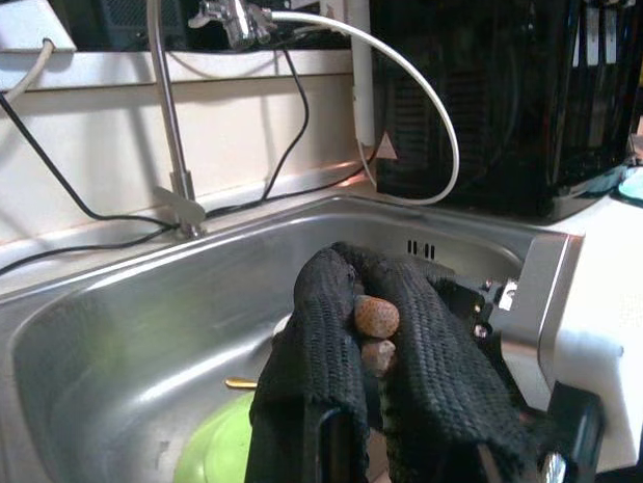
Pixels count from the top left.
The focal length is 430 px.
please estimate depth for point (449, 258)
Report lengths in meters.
Approximately 0.552 meters.
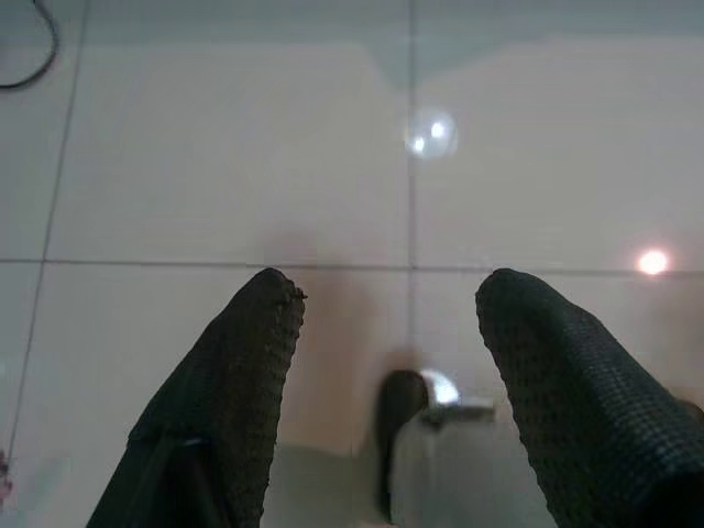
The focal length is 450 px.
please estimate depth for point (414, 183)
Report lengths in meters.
Approximately 0.676 meters.
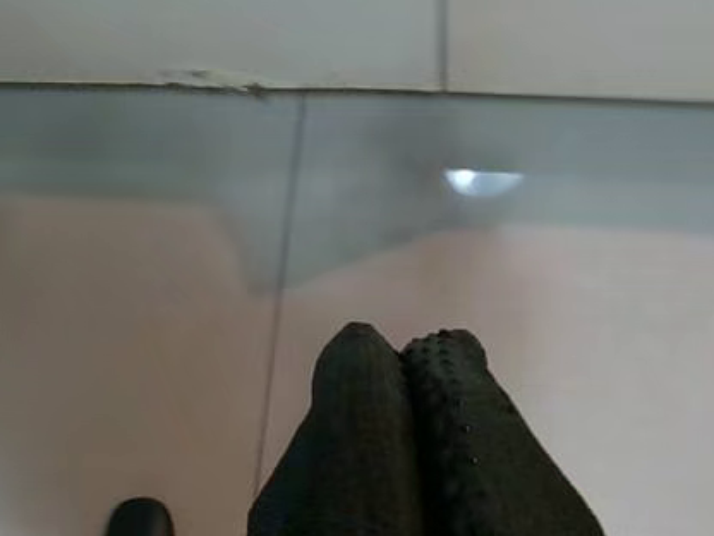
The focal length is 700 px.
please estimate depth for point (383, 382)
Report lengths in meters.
Approximately 0.075 meters.
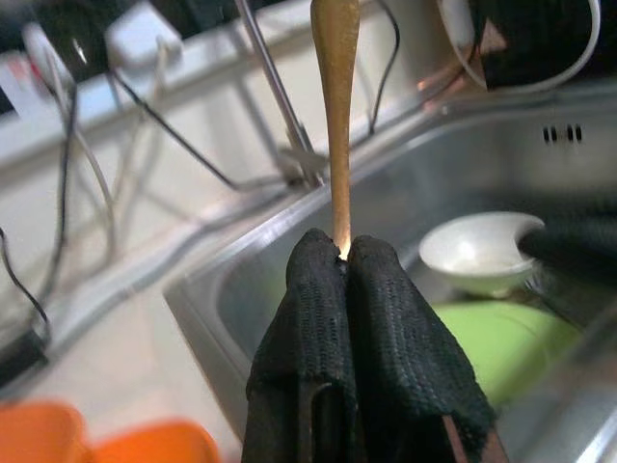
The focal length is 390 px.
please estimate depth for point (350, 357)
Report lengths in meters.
Approximately 0.061 meters.
